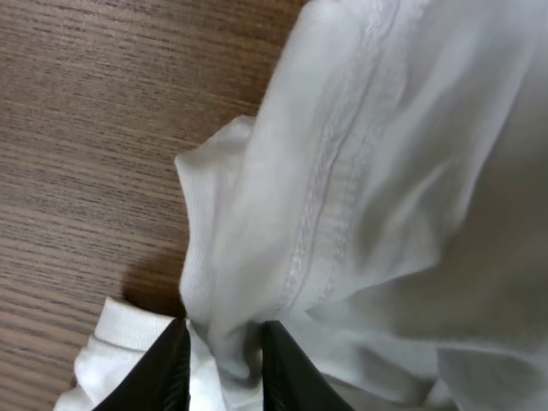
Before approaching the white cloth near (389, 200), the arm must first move 4.5 centimetres right and 2.9 centimetres up.
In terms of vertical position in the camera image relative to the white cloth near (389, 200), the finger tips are further down.
